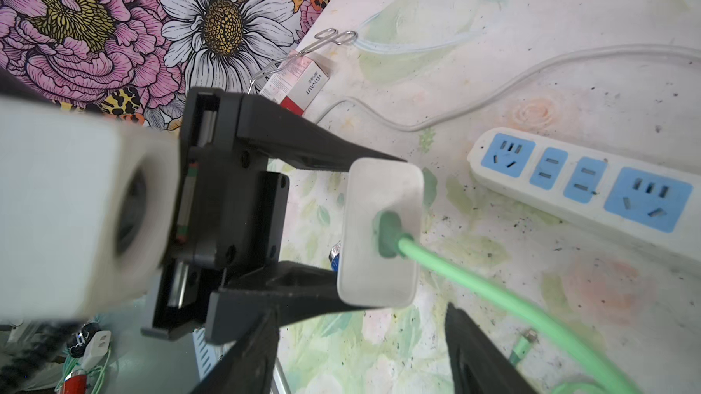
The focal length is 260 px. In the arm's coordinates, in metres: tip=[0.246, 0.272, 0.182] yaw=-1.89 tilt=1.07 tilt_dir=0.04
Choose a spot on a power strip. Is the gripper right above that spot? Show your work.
Power strip: pixel (668, 212)
Spot straight below the gripper: (475, 325)
Offset right in the picture ≈ 0.136 m
Offset up in the picture ≈ 0.061 m
Picture right, in the arm's axes = (cos(yaw), sin(yaw)) = (cos(-1.89), sin(-1.89)) = (-0.314, -0.949)
Picture up, in the arm's axes = (-sin(yaw), cos(yaw)) = (0.949, -0.314)
Move = offset right × picture right + offset up × picture up = 0.136 × (-0.314, -0.949) + 0.061 × (0.949, -0.314) = (0.015, -0.148) m
Goal = tip + move = (0.246, 0.272) + (0.015, -0.148) = (0.261, 0.124) m
Length of the move = √(0.015² + (-0.148)²) = 0.149 m
Lined up (within 0.02 m)? 0.149 ≥ 0.02, so no
